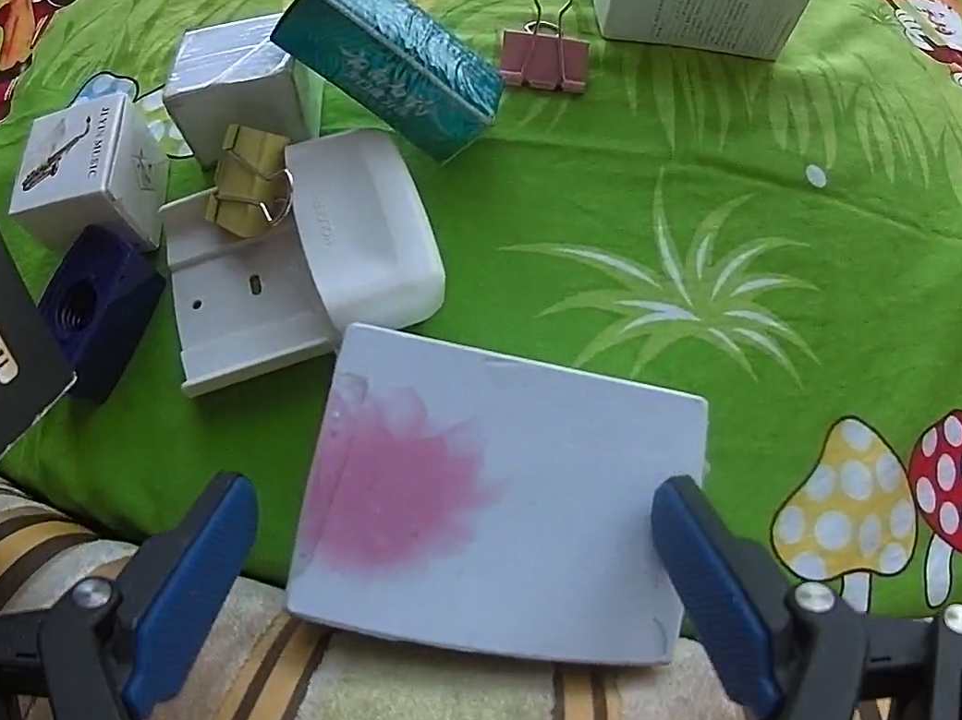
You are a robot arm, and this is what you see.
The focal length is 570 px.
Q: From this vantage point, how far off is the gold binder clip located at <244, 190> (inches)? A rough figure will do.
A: 6 inches or so.
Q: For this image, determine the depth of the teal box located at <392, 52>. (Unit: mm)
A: 146 millimetres.
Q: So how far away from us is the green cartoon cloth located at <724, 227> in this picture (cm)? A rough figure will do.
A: I'd estimate 18 centimetres.
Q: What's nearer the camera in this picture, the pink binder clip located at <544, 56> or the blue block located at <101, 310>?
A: Pretty sure it's the blue block.
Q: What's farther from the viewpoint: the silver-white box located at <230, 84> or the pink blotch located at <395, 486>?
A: The silver-white box.
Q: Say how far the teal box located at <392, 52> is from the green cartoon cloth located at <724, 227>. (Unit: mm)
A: I get 122 millimetres.
